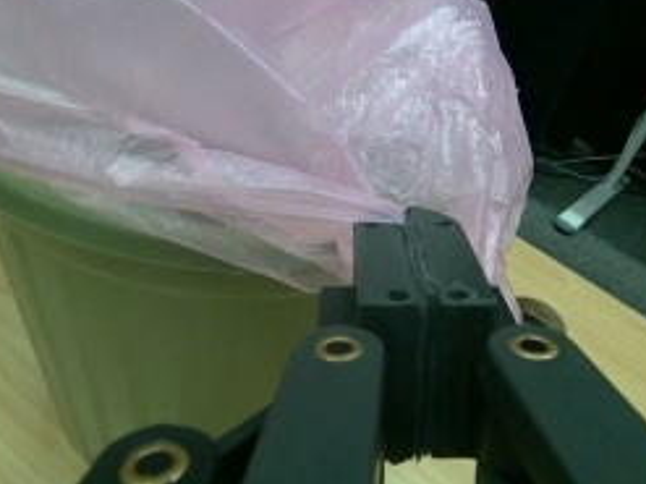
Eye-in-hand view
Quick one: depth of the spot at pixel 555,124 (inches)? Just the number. 66.8
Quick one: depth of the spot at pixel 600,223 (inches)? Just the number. 67.7
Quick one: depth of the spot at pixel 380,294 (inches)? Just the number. 3.1
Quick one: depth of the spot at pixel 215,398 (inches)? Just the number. 8.0
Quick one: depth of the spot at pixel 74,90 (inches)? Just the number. 5.3
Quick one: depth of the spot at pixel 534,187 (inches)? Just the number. 71.1
